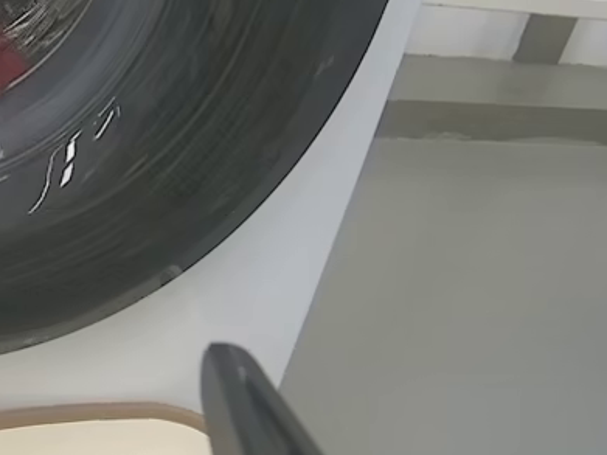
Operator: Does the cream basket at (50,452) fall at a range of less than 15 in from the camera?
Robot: nope
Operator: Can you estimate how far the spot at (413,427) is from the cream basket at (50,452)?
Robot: 17.8 in
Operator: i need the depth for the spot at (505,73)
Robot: 65.5 in
